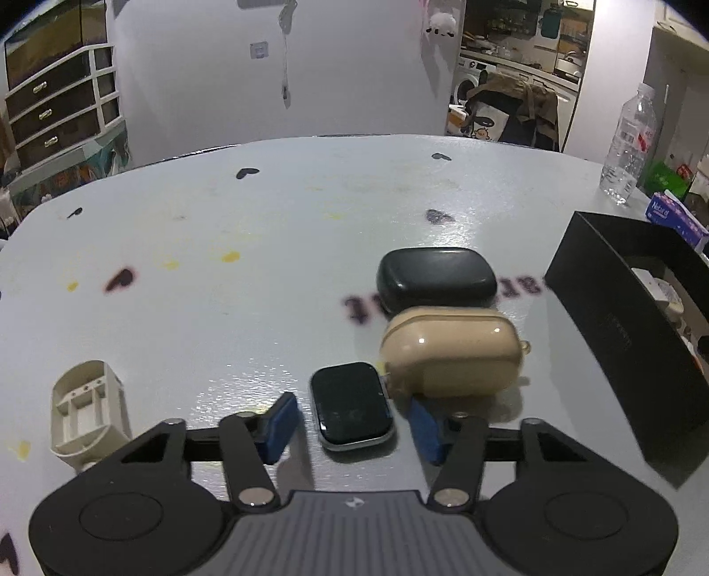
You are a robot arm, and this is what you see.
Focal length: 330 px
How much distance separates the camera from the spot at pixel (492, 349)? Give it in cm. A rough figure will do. 15 cm
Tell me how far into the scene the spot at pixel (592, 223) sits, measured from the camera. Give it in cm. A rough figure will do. 20 cm
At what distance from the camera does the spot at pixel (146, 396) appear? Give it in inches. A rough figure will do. 6 in
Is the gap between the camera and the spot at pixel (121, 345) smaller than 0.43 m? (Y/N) Y
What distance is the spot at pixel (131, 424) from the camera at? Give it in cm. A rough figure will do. 15 cm
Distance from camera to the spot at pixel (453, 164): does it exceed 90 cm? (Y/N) N
